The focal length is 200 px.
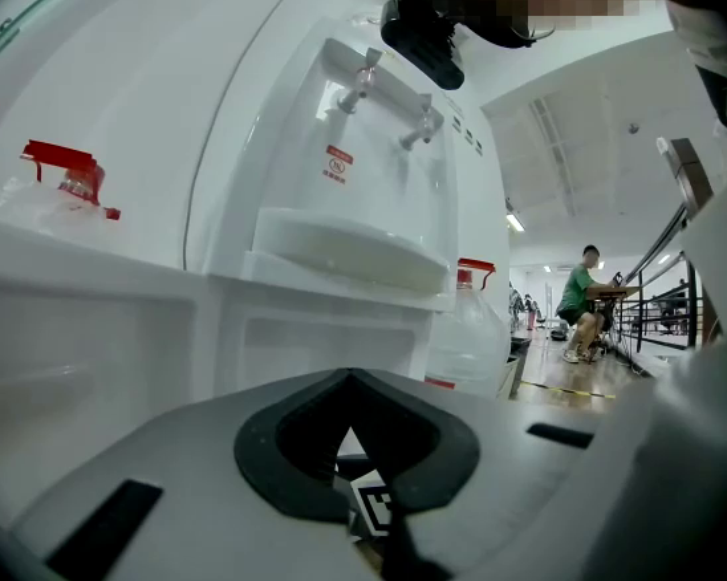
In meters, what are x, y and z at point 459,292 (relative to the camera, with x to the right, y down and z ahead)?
(0.233, 0.007, 0.464)

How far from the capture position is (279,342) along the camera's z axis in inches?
7.40

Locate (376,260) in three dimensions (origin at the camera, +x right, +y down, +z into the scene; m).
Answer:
(0.011, -0.025, 0.166)

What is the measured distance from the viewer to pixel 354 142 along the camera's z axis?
21.2 cm

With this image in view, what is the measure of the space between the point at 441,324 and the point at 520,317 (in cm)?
676.6

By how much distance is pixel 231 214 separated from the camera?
0.396 feet

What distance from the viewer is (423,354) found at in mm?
305

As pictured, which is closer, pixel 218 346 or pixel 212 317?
pixel 212 317

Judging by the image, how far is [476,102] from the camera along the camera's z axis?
116.8 centimetres

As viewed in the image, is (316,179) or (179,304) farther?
(316,179)

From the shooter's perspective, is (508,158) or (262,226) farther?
(508,158)

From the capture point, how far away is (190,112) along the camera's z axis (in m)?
0.24

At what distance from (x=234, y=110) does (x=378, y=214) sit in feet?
1.45

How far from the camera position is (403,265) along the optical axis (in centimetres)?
18.2

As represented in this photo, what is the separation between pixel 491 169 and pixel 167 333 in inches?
65.12

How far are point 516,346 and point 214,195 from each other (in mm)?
1301

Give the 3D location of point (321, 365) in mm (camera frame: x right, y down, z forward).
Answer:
(-46, 85, 216)

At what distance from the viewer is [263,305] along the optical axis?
0.18 m

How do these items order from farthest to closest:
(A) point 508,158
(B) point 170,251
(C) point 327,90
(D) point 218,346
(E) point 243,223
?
(A) point 508,158, (B) point 170,251, (C) point 327,90, (D) point 218,346, (E) point 243,223

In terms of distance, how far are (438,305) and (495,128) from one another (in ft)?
11.64

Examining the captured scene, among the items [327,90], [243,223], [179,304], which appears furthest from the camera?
[327,90]

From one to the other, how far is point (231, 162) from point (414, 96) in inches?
14.65

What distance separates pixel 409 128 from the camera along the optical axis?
27.1 cm
